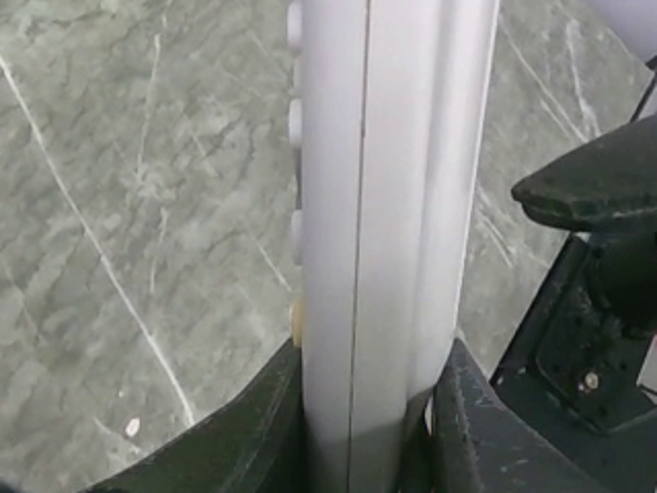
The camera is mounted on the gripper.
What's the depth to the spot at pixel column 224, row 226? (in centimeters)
41.9 centimeters.

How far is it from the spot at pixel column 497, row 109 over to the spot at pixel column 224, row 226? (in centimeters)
23.3 centimeters.

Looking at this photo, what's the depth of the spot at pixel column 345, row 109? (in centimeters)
8.2 centimeters.

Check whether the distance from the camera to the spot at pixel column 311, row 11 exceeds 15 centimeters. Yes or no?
No.

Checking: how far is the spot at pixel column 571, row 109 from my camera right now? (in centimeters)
59.5 centimeters.

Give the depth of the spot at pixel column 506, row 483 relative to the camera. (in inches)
3.2 inches.

